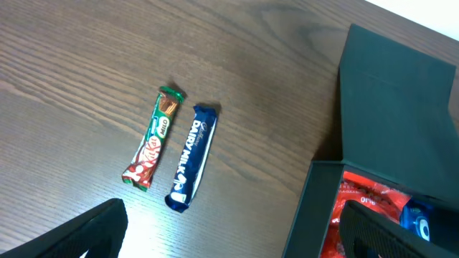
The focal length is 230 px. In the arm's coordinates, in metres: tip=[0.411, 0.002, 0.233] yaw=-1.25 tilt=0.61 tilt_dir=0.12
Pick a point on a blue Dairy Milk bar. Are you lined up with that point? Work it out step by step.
Blue Dairy Milk bar: pixel (190, 156)
Going straight down, the gripper lands at: (207, 175)
Gap right in the picture ≈ -0.024 m
Gap up in the picture ≈ 0.027 m
Picture right, in the arm's axes = (cos(yaw), sin(yaw)) = (cos(-1.25), sin(-1.25)) = (0.315, -0.949)
Picture up, in the arm's axes = (-sin(yaw), cos(yaw)) = (0.949, 0.315)
Move = gap right × picture right + gap up × picture up = -0.024 × (0.315, -0.949) + 0.027 × (0.949, 0.315) = (0.018, 0.031) m
Target = tip + move = (0.411, 0.002) + (0.018, 0.031) = (0.429, 0.033) m
Distance to move = √(0.018² + 0.031²) = 0.036 m
Lined up (within 0.02 m)? 0.036 ≥ 0.02, so no
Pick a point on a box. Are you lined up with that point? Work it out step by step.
Box: pixel (315, 201)
Going straight down, the gripper lands at: (207, 175)
Gap right in the picture ≈ 0.140 m
Gap up in the picture ≈ -0.031 m
Picture right, in the arm's axes = (cos(yaw), sin(yaw)) = (cos(-1.25), sin(-1.25)) = (0.315, -0.949)
Picture up, in the arm's axes = (-sin(yaw), cos(yaw)) = (0.949, 0.315)
Move = gap right × picture right + gap up × picture up = 0.140 × (0.315, -0.949) + (-0.031) × (0.949, 0.315) = (0.015, -0.143) m
Target = tip + move = (0.411, 0.002) + (0.015, -0.143) = (0.426, -0.141) m
Distance to move = √(0.015² + (-0.143)²) = 0.144 m
Lined up (within 0.02 m)? 0.144 ≥ 0.02, so no
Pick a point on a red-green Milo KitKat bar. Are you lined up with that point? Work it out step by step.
Red-green Milo KitKat bar: pixel (152, 137)
Going straight down, the gripper lands at: (207, 175)
Gap right in the picture ≈ -0.074 m
Gap up in the picture ≈ 0.050 m
Picture right, in the arm's axes = (cos(yaw), sin(yaw)) = (cos(-1.25), sin(-1.25)) = (0.315, -0.949)
Picture up, in the arm's axes = (-sin(yaw), cos(yaw)) = (0.949, 0.315)
Move = gap right × picture right + gap up × picture up = -0.074 × (0.315, -0.949) + 0.050 × (0.949, 0.315) = (0.024, 0.086) m
Target = tip + move = (0.411, 0.002) + (0.024, 0.086) = (0.435, 0.088) m
Distance to move = √(0.024² + 0.086²) = 0.089 m
Lined up (within 0.02 m)? 0.089 ≥ 0.02, so no
